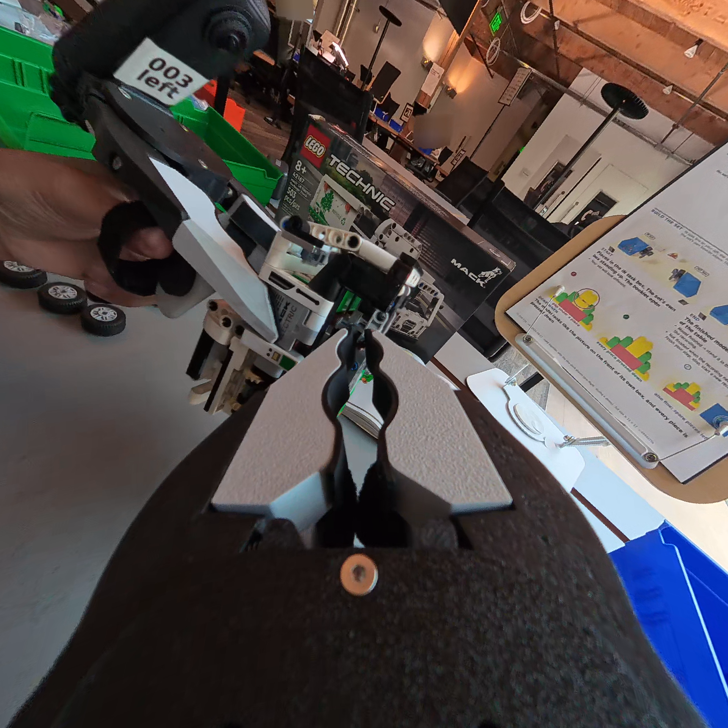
[request] How far is the spot at pixel <529, 393> from me, looking through this camera, in millimeters?
[reply] 2516 mm
[request] How far is the spot at pixel <419, 509> from me, looking through this camera, in millimeters?
[reply] 67 mm
[request] How far is the spot at pixel <284, 52> from me, looking through this camera, in millimeters?
[reply] 3873 mm
[request] How far is the spot at pixel <155, 181> from me, looking through this camera, in millimeters?
[reply] 134 mm
[request] How far is the spot at pixel <18, 183> from me, looking through this camera, in millimeters?
[reply] 155 mm
[request] How far is the spot at pixel <24, 206> from me, looking through this camera, in millimeters?
[reply] 160 mm
[request] How far back from the lens is the spot at pixel <664, 111>, in millimeters?
[reply] 4724 mm
